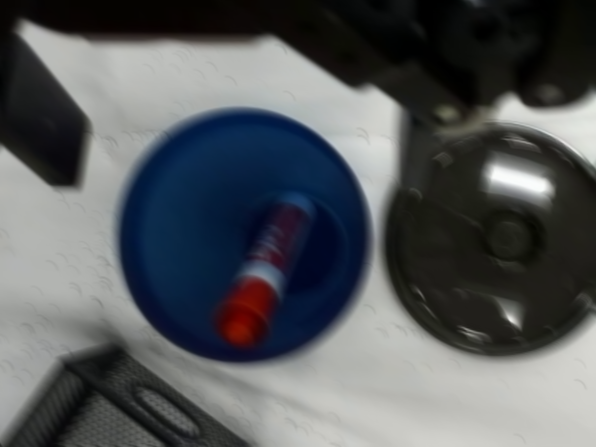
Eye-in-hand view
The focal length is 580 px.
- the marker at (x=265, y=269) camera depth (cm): 21.9
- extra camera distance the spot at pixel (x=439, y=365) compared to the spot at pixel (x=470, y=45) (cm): 17.9
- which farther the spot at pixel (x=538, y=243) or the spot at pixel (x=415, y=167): spot at pixel (x=538, y=243)
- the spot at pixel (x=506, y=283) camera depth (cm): 28.6
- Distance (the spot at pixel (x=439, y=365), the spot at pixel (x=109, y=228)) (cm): 19.0
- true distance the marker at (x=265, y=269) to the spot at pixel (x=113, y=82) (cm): 16.7
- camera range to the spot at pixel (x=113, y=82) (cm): 32.6
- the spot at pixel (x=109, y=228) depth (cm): 31.8
